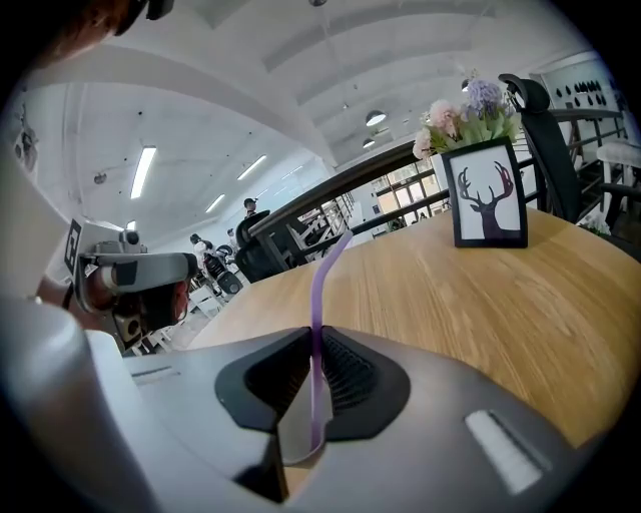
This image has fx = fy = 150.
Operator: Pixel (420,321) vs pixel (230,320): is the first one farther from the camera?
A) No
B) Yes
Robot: A
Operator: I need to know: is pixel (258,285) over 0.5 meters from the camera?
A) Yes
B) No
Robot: A
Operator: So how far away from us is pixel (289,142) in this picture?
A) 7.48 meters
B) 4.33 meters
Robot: B
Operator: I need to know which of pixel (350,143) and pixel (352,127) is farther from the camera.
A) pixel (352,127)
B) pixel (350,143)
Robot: B
